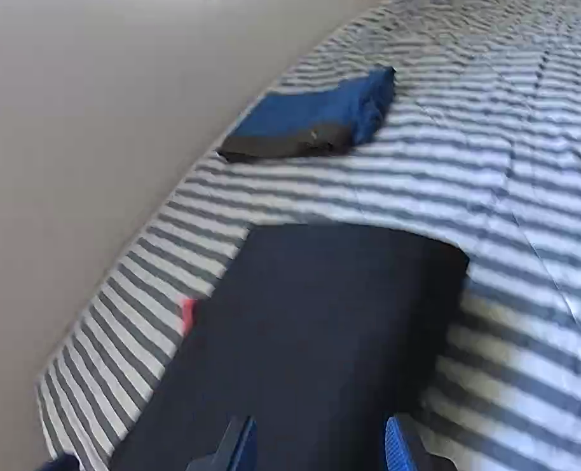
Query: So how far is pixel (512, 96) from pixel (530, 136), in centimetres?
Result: About 7.8 centimetres
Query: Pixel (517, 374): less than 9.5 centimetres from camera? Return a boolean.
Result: False
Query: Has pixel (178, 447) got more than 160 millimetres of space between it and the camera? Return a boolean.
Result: True
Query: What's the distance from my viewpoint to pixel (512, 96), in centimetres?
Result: About 34.7 centimetres
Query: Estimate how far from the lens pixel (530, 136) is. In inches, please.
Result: About 11.7 inches
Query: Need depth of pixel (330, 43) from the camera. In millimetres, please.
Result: About 665 millimetres
